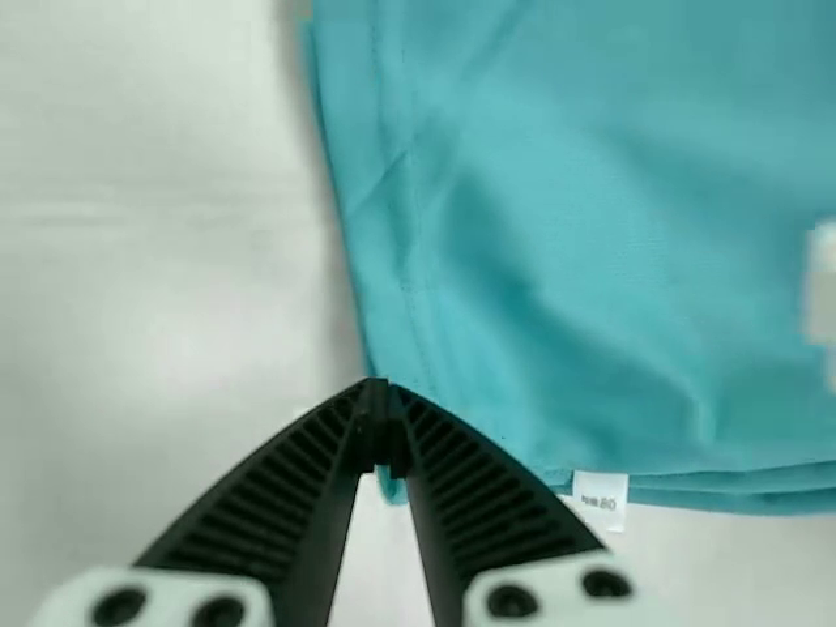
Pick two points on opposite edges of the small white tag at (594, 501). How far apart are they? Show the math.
Actual size ≈ 1.6 cm
Edge pixels: (574, 500), (627, 504)
Size in the image = sqrt((627 - 574)^2 + (504 - 500)^2) = 53 px
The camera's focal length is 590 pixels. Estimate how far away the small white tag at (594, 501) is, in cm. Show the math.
Depth = focal length * actual size / size in the image = 590 * 1.6 / 53 = 17.8 cm
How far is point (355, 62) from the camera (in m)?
0.14
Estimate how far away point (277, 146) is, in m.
0.15
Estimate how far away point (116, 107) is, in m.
0.15
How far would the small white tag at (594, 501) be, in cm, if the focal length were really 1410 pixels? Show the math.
Depth = focal length * actual size / size in the image = 1410 * 1.6 / 53 = 42.6 cm
